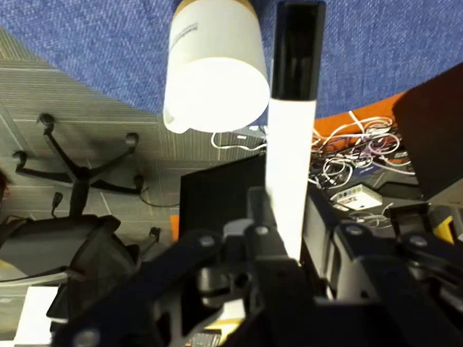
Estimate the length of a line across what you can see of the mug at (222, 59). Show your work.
True size ≈ 7.8 cm
Edges: (168, 59), (264, 59)
Apparent size = 264 - 168 = 96 px
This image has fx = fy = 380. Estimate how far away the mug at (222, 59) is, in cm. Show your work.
Depth = focal length * true size / apparent size = 380 * 7.8 / 96 = 30.9 cm
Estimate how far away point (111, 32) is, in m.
0.391
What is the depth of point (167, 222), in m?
2.504
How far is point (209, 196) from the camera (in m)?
1.927
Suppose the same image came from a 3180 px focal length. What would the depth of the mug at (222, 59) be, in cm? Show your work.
Depth = focal length * true size / apparent size = 3180 * 7.8 / 96 = 258.4 cm
